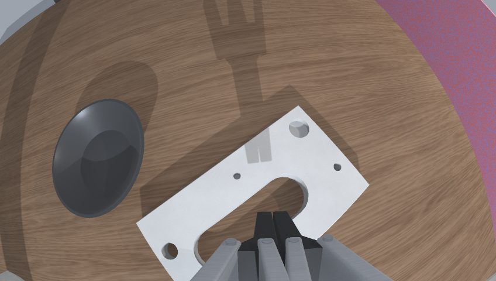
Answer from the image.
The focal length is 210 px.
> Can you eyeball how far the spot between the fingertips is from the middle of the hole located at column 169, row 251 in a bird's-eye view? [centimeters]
8.0 cm
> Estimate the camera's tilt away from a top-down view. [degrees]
22°
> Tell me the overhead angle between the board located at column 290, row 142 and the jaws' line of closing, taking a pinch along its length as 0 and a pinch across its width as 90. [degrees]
38°
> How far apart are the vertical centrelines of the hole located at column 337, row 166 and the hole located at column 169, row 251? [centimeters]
15.4 cm
